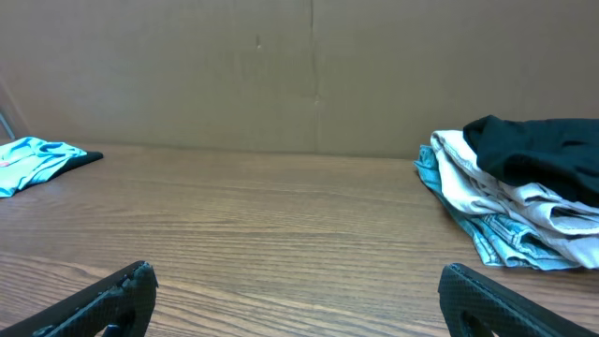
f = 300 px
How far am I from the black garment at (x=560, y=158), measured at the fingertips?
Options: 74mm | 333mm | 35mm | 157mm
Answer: 333mm
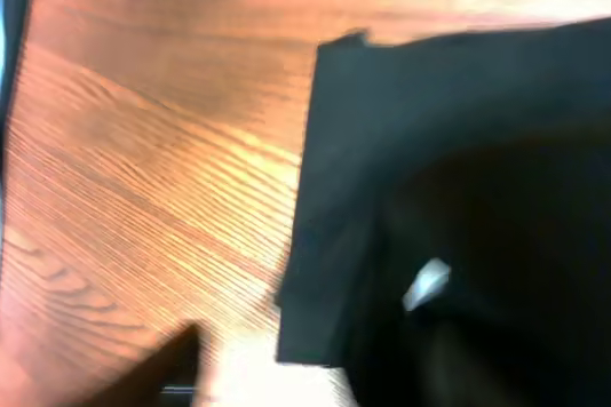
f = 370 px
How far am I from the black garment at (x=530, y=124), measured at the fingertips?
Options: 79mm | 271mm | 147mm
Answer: 147mm
